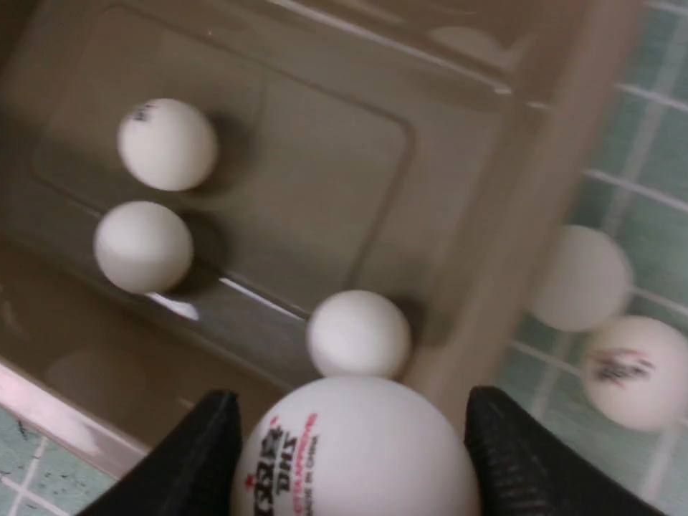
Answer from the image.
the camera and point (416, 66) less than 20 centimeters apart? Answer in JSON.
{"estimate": false}
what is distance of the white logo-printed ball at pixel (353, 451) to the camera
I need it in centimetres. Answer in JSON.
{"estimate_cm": 8.9}
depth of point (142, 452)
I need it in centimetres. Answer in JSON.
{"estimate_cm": 20.0}
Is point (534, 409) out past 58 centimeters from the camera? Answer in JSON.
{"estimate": false}
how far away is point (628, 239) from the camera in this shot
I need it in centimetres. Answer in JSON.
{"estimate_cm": 27.4}
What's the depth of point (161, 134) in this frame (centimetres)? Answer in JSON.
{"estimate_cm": 28.1}
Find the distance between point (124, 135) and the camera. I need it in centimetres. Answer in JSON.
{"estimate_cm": 28.8}
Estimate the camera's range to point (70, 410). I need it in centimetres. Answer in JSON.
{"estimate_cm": 20.7}
